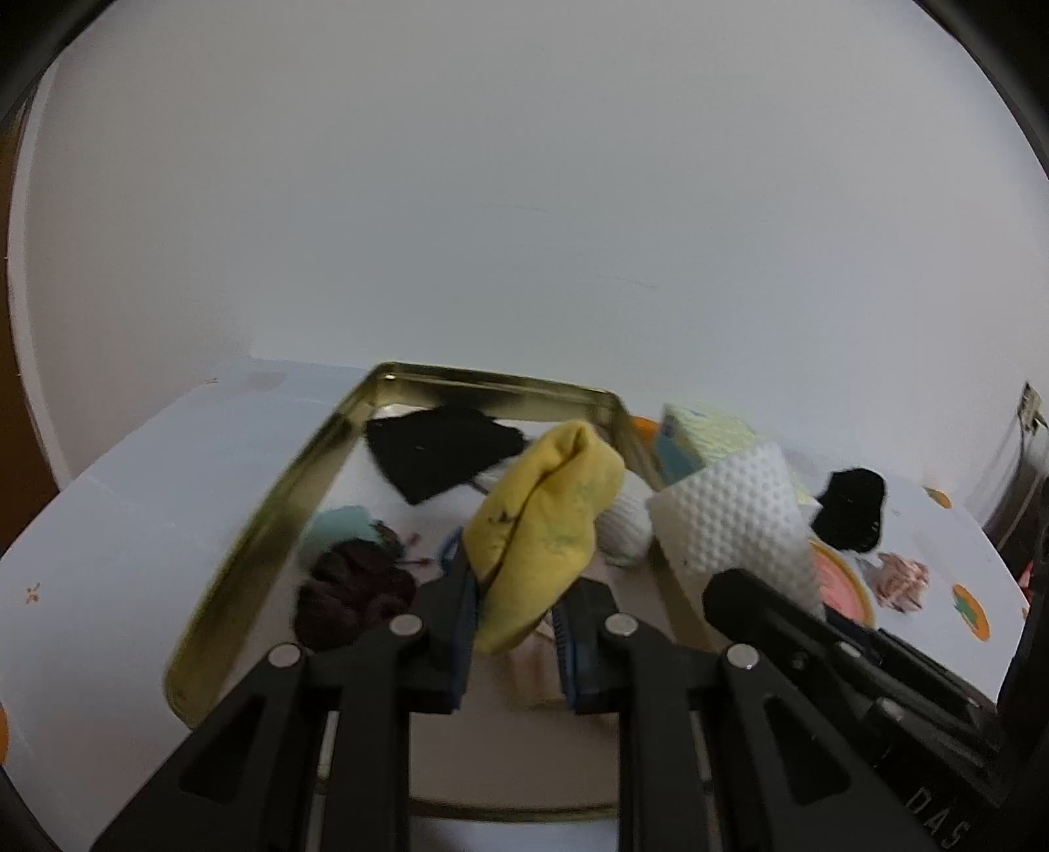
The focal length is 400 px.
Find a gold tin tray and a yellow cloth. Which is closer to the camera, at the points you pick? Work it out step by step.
Gold tin tray: pixel (223, 617), depth ≈ 11.4 cm
Yellow cloth: pixel (530, 537), depth ≈ 8.7 cm
Compare the depths: 8.7 < 11.4
Closer to the camera: yellow cloth
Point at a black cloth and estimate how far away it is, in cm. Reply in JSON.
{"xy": [431, 451], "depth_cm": 24.8}
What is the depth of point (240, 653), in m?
0.123
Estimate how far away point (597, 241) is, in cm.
31.7
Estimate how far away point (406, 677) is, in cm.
6.6
